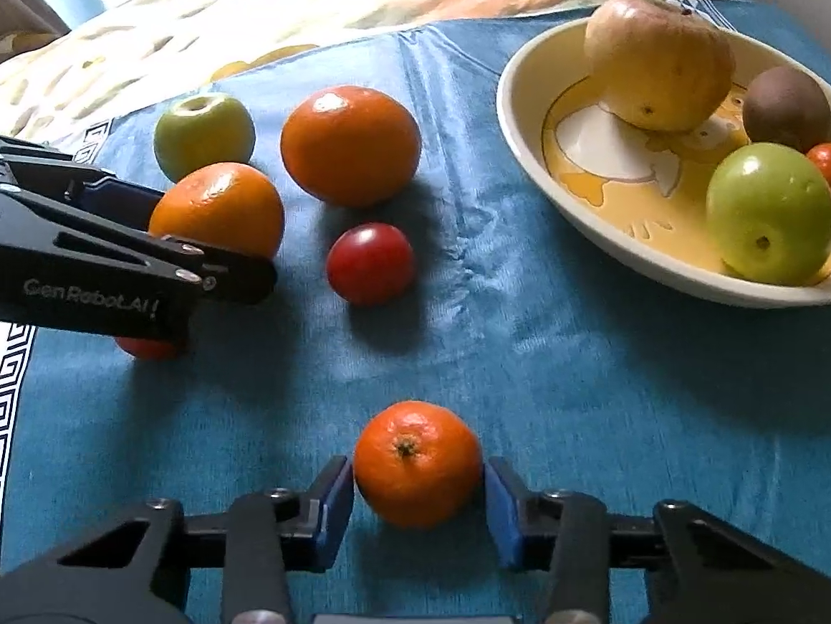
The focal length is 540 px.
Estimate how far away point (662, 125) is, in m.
0.21
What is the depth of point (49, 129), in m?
0.74
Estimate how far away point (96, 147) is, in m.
0.32
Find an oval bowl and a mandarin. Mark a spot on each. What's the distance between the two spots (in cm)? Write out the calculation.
Oval bowl: pixel (521, 137), depth ~ 19.7 cm
Mandarin: pixel (417, 465), depth ~ 13.0 cm
Offset in the image plane ~ 11.9 cm
Depth offset = 19.7 - 13.0 = 6.7 cm
Distance = sqrt(offset in the image plane**2 + depth offset**2) = sqrt(11.9**2 + 6.7**2) = 13.7 cm
